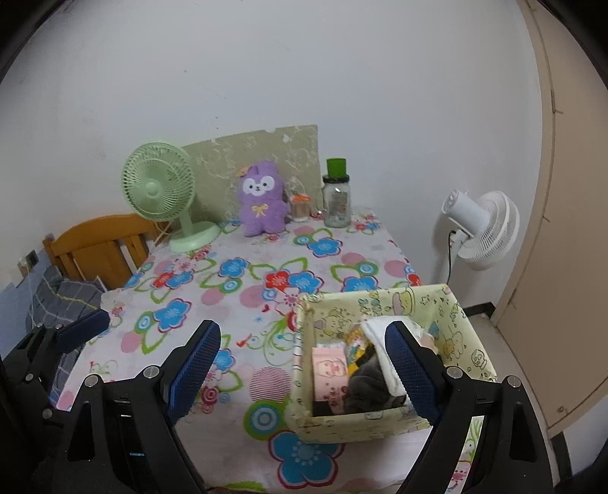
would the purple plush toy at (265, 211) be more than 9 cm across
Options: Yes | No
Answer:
Yes
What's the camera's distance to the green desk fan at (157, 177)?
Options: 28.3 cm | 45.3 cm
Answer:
45.3 cm
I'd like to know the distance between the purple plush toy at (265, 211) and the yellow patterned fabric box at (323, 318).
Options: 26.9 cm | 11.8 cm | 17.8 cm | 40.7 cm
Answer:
40.7 cm
